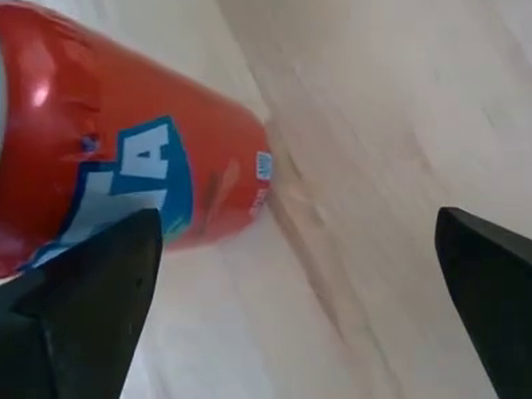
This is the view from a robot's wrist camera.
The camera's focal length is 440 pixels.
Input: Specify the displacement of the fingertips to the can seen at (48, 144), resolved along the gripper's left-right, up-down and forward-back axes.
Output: That's 2.0 inches to the left, 1.2 inches up and 0.8 inches back.
